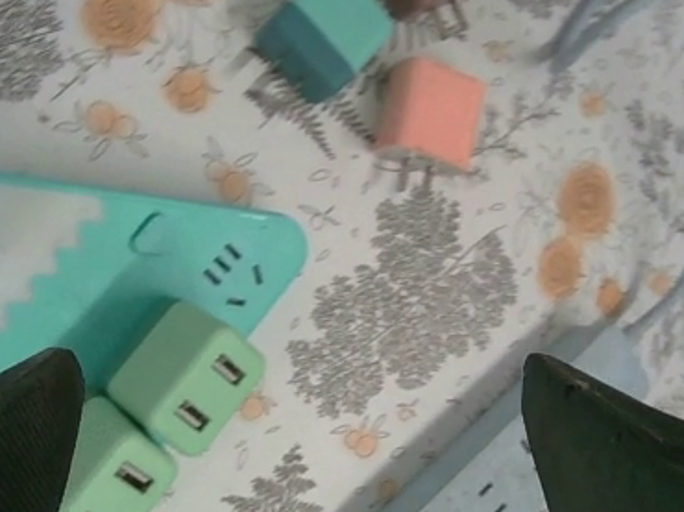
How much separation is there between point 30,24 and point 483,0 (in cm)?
21.8

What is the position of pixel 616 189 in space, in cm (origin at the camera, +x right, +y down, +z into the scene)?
(15.0, -3.6, 40.9)

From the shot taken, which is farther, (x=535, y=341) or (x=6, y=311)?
(x=535, y=341)

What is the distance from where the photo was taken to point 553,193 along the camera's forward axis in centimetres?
38.9

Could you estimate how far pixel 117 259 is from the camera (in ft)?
0.808

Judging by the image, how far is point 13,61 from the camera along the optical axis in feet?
0.889

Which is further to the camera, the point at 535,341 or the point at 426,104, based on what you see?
the point at 535,341

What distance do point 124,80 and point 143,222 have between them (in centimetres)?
7.4

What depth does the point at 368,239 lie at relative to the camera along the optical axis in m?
0.339

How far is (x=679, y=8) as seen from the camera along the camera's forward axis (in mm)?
433

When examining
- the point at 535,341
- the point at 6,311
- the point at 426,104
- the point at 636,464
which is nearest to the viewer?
the point at 636,464

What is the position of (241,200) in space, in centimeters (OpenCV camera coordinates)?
(-4.4, -2.4, 31.1)

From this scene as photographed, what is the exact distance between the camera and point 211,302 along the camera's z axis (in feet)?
0.880

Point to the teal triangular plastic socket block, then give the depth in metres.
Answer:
(207, 246), 0.266 metres

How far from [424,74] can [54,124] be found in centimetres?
15.7

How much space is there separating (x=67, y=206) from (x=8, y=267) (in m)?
0.028

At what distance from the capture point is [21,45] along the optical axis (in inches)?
10.72

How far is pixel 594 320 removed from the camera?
40.0 centimetres
